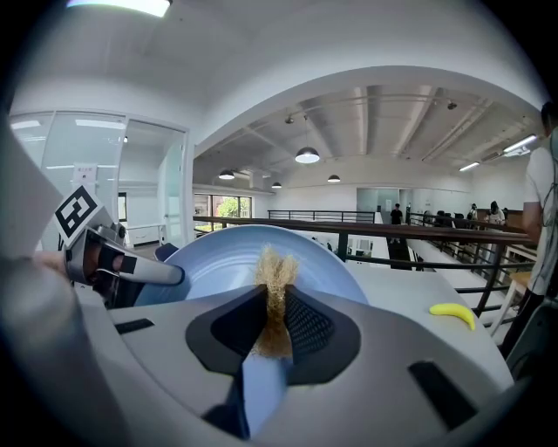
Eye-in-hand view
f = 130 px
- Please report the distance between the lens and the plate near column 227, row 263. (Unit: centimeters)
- About 17.1 cm from the camera.
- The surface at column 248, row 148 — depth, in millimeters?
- Somewhere near 4986 mm.
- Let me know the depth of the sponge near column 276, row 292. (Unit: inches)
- Somewhere near 4.1 in.
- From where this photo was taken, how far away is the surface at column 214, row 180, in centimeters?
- 516.2 cm or so.
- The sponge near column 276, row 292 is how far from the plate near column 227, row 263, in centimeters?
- I'd say 9.5 cm.
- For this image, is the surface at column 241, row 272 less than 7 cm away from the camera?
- no
